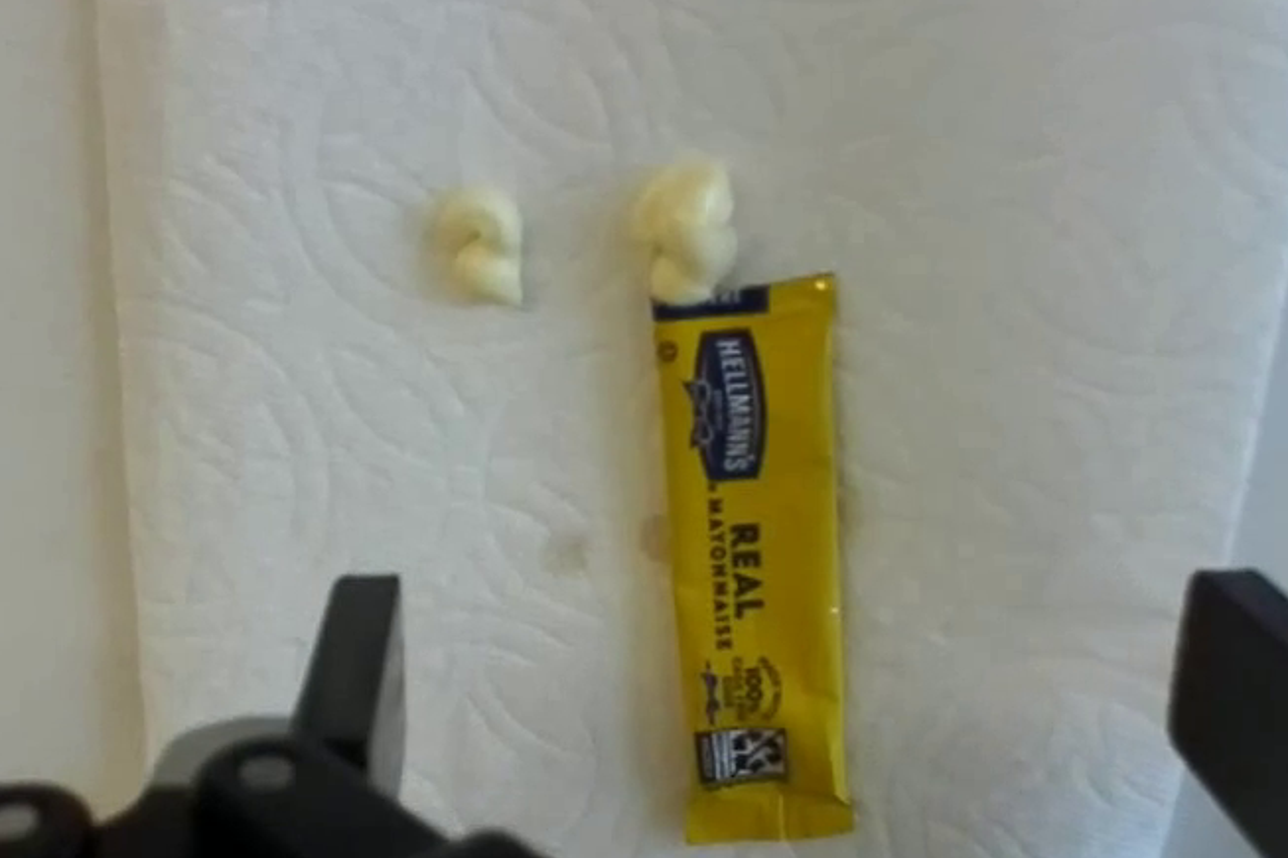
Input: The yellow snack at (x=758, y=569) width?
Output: 2.9 cm
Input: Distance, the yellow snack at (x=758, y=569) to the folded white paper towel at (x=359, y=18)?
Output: 10.9 cm
